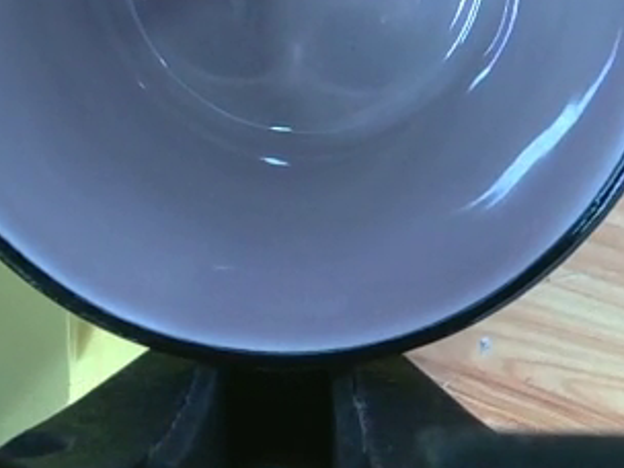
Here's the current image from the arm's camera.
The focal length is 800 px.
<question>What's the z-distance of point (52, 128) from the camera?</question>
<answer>Around 4 in.</answer>
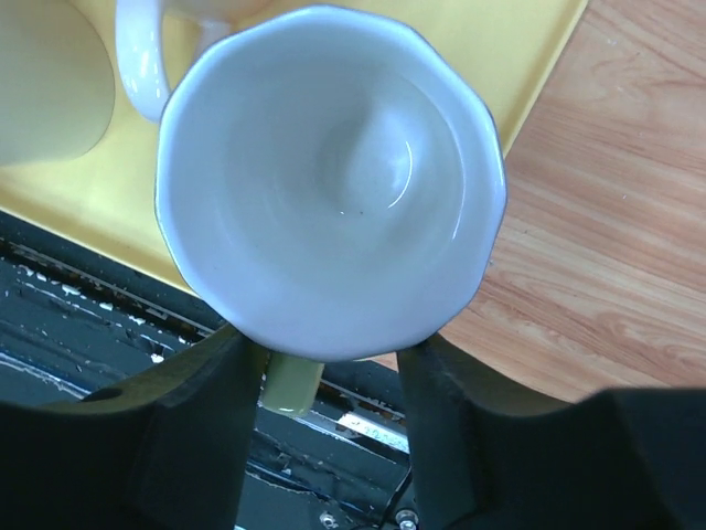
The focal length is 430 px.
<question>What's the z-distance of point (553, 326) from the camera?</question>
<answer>Around 9 in.</answer>
